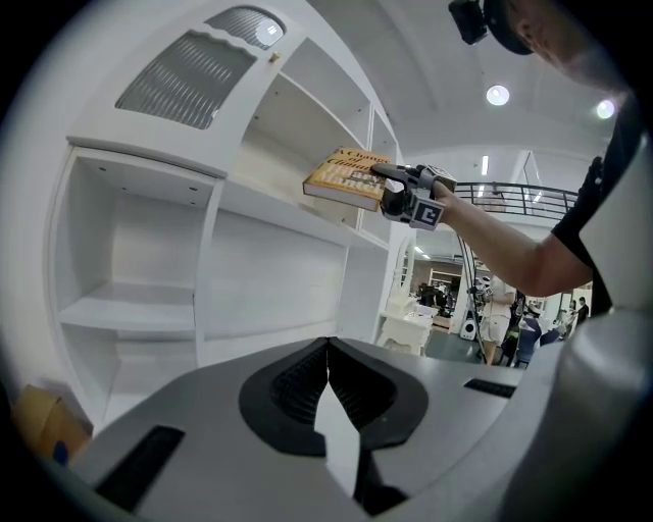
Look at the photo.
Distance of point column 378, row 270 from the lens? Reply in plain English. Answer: Point column 378, row 270 appears at a camera distance of 29.4 inches.
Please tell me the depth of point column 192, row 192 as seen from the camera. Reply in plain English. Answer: The range from the camera to point column 192, row 192 is 8.9 inches.
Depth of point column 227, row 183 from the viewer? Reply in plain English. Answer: Point column 227, row 183 is at a depth of 9.0 inches.
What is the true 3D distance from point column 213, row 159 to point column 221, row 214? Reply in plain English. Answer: From point column 213, row 159 to point column 221, row 214 it is 10.8 inches.
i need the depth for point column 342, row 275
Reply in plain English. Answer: The z-distance from the camera to point column 342, row 275 is 34.2 inches.
